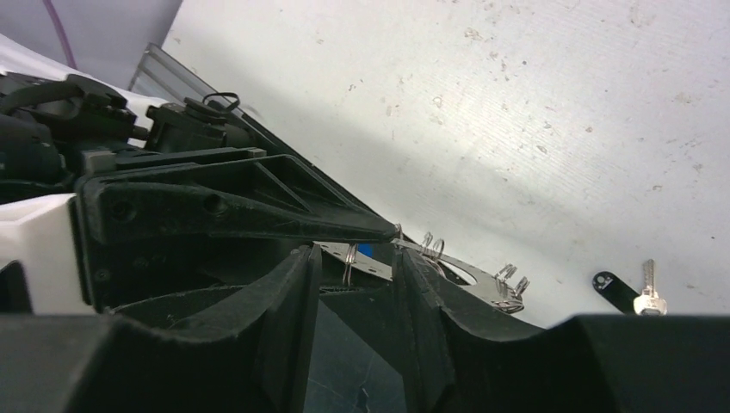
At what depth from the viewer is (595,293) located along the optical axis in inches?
13.79

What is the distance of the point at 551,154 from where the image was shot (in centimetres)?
37.0

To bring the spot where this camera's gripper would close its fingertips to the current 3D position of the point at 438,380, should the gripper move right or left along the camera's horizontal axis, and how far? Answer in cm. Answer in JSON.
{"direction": "right", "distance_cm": 1.7}

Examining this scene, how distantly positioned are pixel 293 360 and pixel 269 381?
2.6 cm

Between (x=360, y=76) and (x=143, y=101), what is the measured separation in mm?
245

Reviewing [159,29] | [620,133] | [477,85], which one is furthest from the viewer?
[159,29]

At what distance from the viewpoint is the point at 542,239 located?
371mm

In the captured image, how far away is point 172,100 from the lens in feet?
1.970

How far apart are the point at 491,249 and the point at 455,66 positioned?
0.670ft

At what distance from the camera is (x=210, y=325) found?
0.069 m

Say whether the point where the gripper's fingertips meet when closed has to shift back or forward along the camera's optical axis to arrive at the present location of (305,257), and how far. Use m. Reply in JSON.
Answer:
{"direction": "back", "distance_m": 0.023}

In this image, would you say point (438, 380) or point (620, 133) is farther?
point (620, 133)

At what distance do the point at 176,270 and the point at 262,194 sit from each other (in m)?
0.054

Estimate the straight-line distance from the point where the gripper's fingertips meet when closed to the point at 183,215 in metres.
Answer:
0.070

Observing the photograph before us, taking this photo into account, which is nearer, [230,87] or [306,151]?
[306,151]

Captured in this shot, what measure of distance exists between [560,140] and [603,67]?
3.05 inches

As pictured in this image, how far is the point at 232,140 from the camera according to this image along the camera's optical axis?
1.575ft

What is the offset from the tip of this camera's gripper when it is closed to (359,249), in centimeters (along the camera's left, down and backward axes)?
(-0.1, 0.4, -4.4)

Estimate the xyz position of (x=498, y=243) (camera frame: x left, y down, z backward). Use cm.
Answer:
(-14.2, 3.9, -38.9)

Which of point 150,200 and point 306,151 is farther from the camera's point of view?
point 306,151

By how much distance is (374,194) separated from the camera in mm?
450

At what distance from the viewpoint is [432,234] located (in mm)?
418

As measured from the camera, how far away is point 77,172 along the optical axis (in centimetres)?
20.7

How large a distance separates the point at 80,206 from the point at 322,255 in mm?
101

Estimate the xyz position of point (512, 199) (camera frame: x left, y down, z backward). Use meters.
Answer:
(-0.155, -0.007, -0.384)

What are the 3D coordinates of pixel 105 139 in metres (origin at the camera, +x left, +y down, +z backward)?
(0.171, -0.044, -0.246)

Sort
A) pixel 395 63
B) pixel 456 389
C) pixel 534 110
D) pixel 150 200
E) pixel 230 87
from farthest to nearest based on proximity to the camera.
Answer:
pixel 230 87 → pixel 395 63 → pixel 534 110 → pixel 150 200 → pixel 456 389
